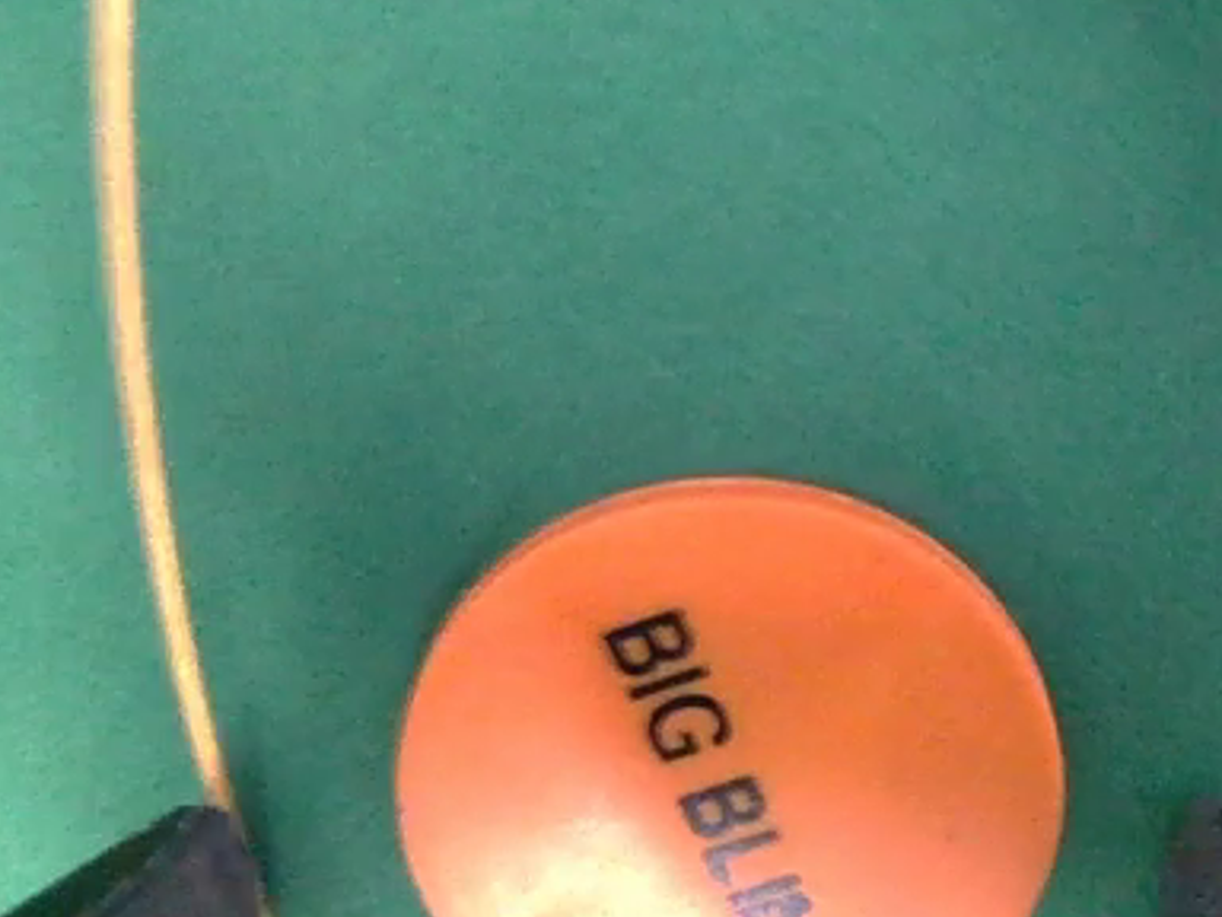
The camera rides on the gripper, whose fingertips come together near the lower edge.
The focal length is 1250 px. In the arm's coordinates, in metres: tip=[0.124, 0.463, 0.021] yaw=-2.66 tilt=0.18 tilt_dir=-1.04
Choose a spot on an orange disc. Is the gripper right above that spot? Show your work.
Orange disc: at (733, 788)
Spot straight below the gripper: (714, 884)
Offset right in the image ≈ 0.002 m
Offset up in the image ≈ 0.009 m
Image right, in the arm's axes = (cos(yaw), sin(yaw)) = (cos(-2.66), sin(-2.66)) = (-0.886, -0.463)
Image up, in the arm's axes = (-sin(yaw), cos(yaw)) = (0.463, -0.886)
Move = offset right × image right + offset up × image up = 0.002 × (-0.886, -0.463) + 0.009 × (0.463, -0.886) = (0.002, -0.009) m
Target = tip + move = (0.124, 0.463) + (0.002, -0.009) = (0.126, 0.454) m
Distance to move = √(0.002² + (-0.009)²) = 0.009 m
Lined up (within 0.02 m)? 0.009 < 0.02, so yes
